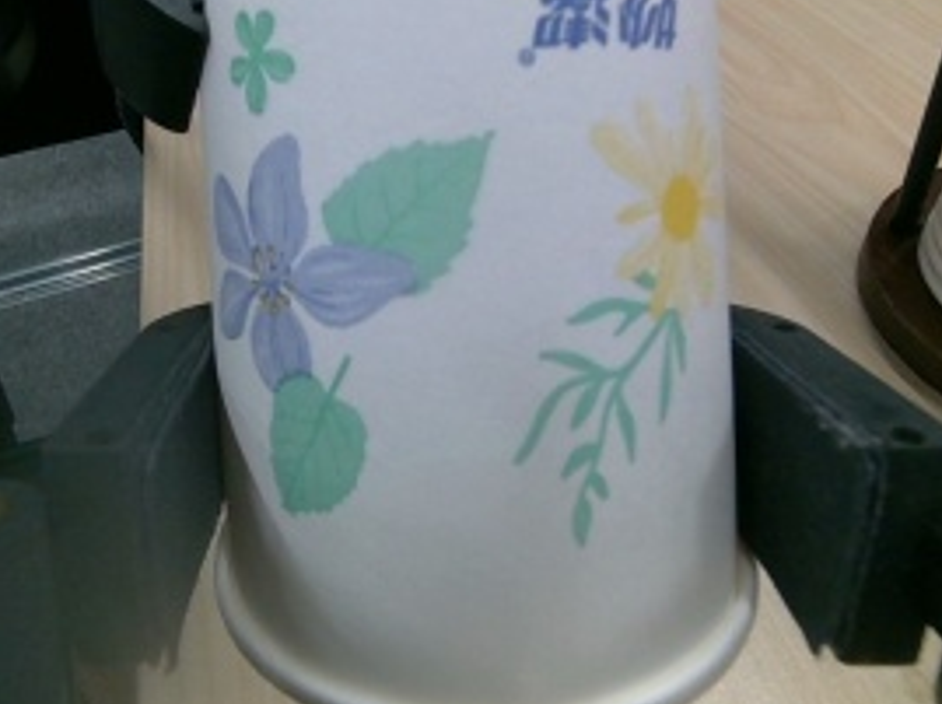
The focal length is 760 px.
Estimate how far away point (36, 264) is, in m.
1.381
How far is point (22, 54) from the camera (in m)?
0.322
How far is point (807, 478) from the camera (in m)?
0.066
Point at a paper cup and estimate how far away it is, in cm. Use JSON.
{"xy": [488, 569], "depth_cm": 5.8}
